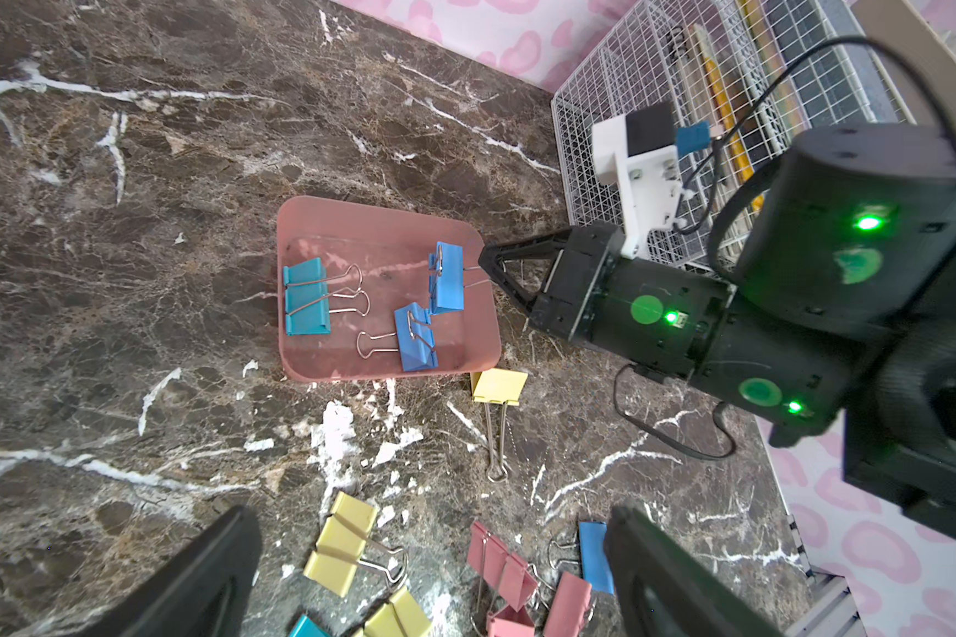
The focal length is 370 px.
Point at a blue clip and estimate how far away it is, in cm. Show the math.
Position in the image: (446, 278)
Endpoints: (446, 243), (446, 312)
Apparent size = 312 - 243 = 69 px
Real size ≈ 5.3 cm
Depth = focal length × real size / apparent size = 370 × 5.3 / 69 = 28.4 cm
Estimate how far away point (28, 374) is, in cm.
21.2
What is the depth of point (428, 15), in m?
0.467
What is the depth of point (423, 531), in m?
0.289
